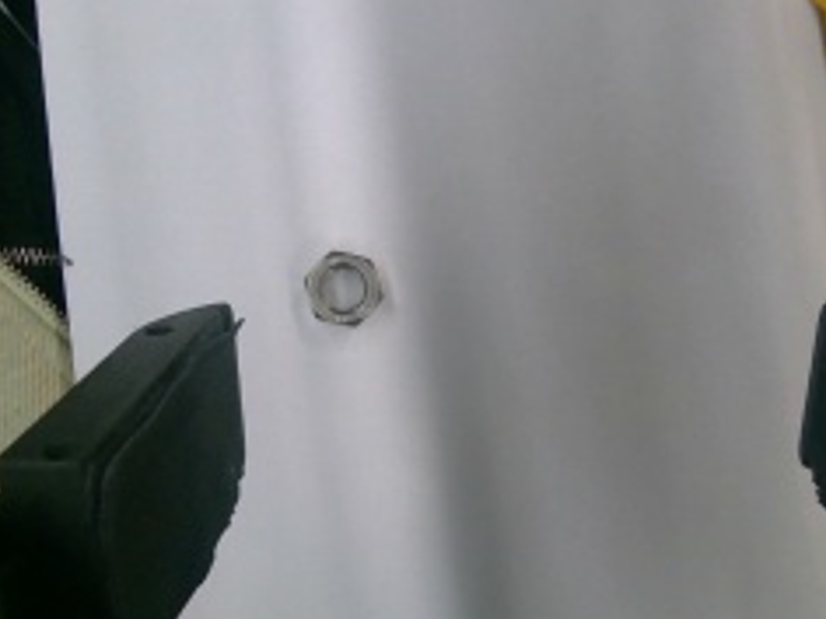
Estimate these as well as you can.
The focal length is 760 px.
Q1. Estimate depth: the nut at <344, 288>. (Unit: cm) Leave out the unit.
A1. 23.4

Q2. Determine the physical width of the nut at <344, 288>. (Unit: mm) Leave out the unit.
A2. 23

